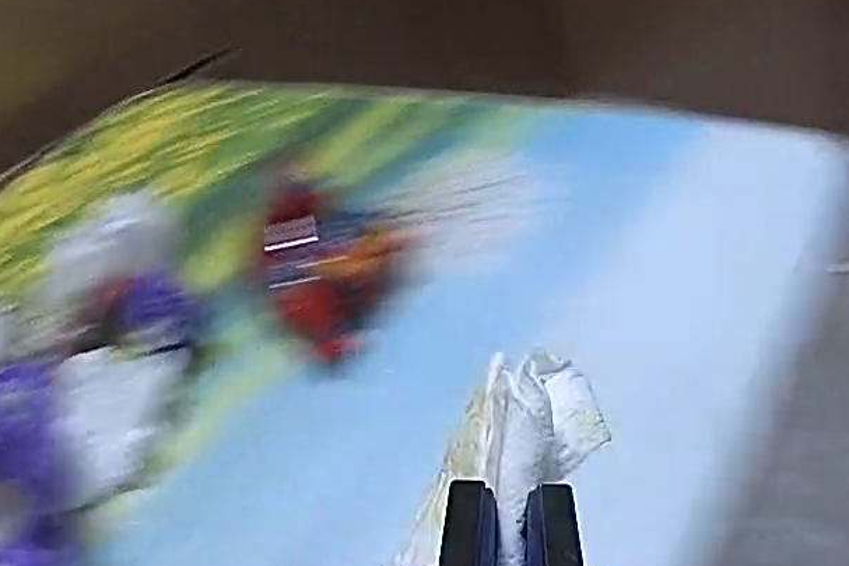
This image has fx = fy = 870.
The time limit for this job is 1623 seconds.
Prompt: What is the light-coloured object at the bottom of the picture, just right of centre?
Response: A crumpled white tissue or wrapper

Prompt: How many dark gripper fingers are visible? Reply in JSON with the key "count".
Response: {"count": 2}

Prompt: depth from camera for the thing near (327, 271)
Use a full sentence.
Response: The depth at the thing near (327, 271) is 364mm.

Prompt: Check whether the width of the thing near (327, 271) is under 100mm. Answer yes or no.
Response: Yes

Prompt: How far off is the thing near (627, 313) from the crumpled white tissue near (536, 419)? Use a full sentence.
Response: As the crow flies, the crumpled white tissue near (536, 419) to the thing near (627, 313) is 230mm.

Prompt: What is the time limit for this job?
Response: The time limit for this job is 1623 seconds.

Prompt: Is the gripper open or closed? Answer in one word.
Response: Closed

